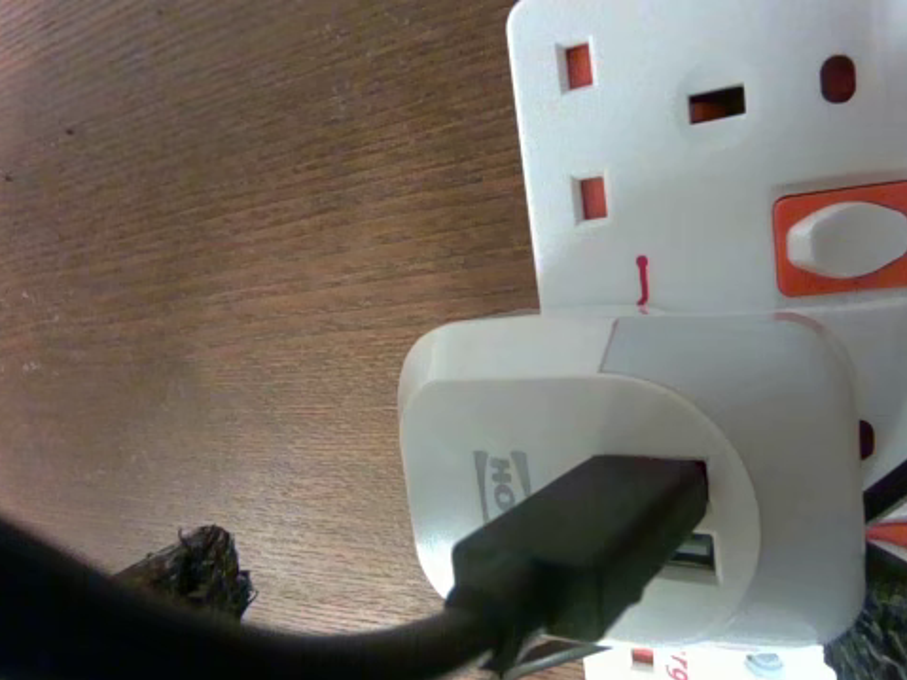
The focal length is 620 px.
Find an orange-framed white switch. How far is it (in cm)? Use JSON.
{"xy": [847, 235], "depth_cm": 9.2}
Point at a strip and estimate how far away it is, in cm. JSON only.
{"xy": [724, 114], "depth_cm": 9.8}
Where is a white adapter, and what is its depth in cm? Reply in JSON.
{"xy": [667, 413], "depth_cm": 7.3}
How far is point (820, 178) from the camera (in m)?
0.092
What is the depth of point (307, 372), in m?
0.180
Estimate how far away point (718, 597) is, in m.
0.074
